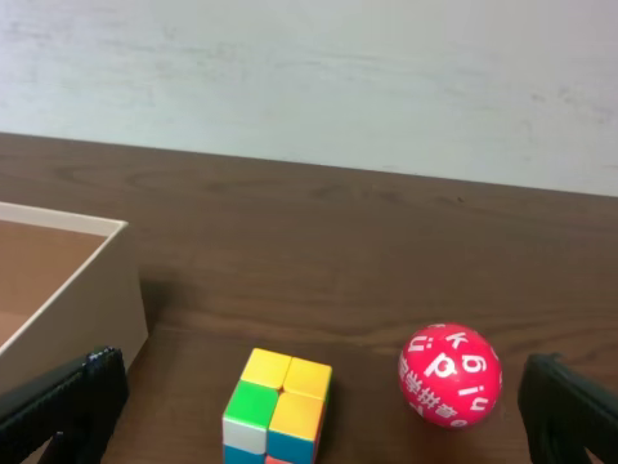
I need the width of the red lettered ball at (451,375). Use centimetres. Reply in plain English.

My estimate is 5.9 cm.

